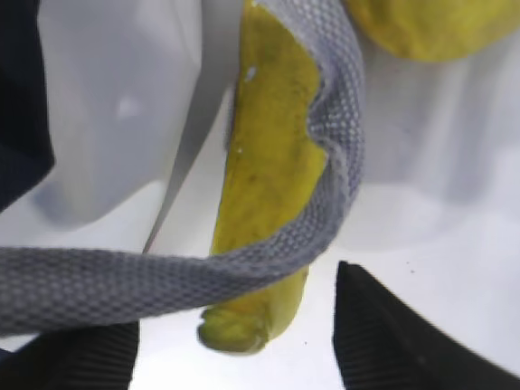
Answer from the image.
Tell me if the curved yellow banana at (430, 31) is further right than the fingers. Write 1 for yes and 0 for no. 1
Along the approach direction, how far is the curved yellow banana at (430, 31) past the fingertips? 2.1 in
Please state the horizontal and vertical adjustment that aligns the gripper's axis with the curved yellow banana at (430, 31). 2.6 in to the right and 2.5 in up
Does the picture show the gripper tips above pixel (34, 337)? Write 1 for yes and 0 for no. 1
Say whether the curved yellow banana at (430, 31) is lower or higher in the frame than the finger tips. higher
